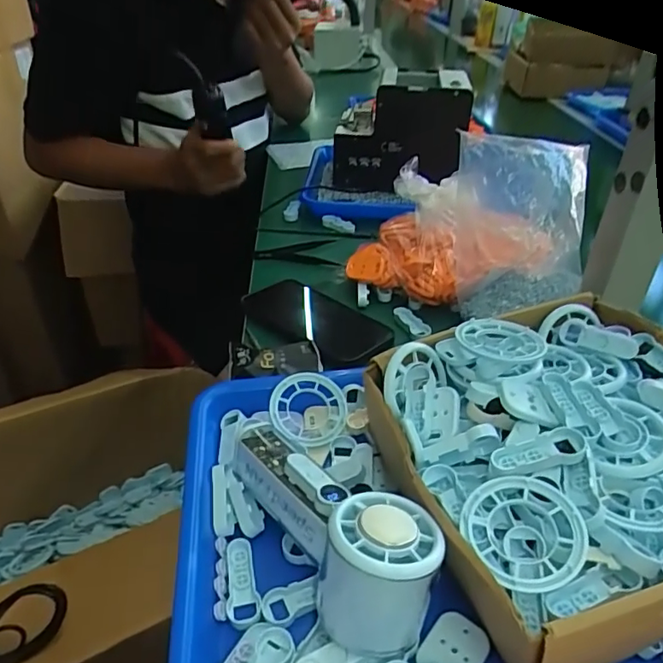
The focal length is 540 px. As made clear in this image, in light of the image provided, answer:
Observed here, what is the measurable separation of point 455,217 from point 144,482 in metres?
0.63

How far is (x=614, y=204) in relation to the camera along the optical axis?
1.360ft

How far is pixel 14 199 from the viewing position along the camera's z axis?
1.22 meters

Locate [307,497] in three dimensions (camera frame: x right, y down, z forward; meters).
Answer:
(-0.014, 0.094, 0.307)

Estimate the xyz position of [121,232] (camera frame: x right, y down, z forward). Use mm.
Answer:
(-447, -210, 1157)

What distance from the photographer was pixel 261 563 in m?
0.33

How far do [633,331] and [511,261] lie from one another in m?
0.15

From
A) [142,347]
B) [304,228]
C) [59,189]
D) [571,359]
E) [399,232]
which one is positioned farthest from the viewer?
[142,347]

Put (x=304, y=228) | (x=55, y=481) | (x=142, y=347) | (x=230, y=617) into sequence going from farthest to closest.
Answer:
(x=142, y=347), (x=55, y=481), (x=304, y=228), (x=230, y=617)

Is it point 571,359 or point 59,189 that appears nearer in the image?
point 571,359

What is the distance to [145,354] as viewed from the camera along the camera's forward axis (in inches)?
55.47

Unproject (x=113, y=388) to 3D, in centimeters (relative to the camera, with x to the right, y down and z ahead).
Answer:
(-30.2, 7.8, 74.9)

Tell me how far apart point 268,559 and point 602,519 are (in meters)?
0.19

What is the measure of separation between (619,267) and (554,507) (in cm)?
23.9

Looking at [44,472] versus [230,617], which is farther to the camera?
[44,472]

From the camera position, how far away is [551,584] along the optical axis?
24.4 centimetres

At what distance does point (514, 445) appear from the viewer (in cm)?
29.4

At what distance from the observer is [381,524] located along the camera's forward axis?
0.886ft

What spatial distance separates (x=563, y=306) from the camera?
383 mm

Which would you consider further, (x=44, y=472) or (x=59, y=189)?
(x=59, y=189)

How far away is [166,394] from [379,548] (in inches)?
22.43

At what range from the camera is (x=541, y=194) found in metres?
0.48

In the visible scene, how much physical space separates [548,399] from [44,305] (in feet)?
4.23
